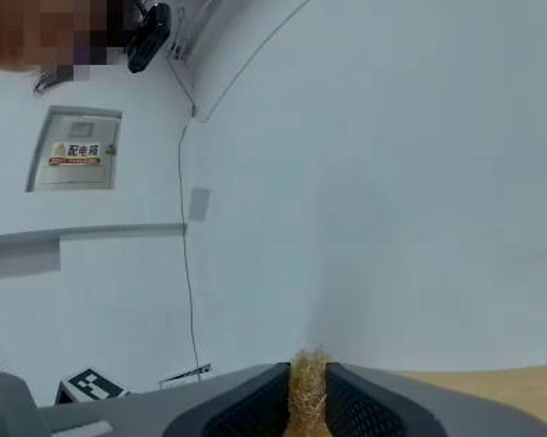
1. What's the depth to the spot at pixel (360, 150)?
536 mm
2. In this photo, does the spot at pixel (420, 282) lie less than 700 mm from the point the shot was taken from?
yes
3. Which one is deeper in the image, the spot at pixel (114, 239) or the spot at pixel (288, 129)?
the spot at pixel (114, 239)
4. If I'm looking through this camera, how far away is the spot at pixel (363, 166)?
528 mm
